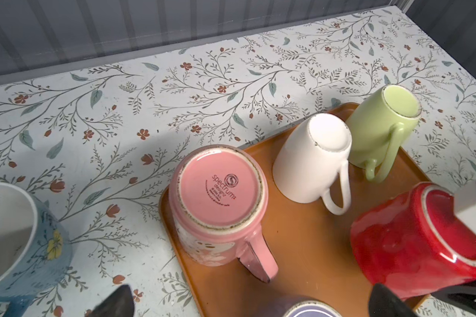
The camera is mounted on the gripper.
Which half, top or bottom, does the cream mug at (383, 121) occupy after the frame is given a three-quarter turn anticlockwise?
bottom
To centre the red mug at (416, 250), which direction would be productive to pan, right or left?
right
If you pan a magnifier upward starting at the photo's bottom edge, which of the cream mug at (383, 121) or the pink mug at (219, 185) does it pass over first?
the pink mug
Moving straight from the camera at a steady speed, which of the red mug at (416, 250) or the cream mug at (383, 121) would be reached sooner?
the red mug
Is the red mug at (416, 250) neither left of the centre nor in the exact middle of the photo?
yes
Would a small pan to the left move the cream mug at (383, 121) closer to the edge of the picture?
yes
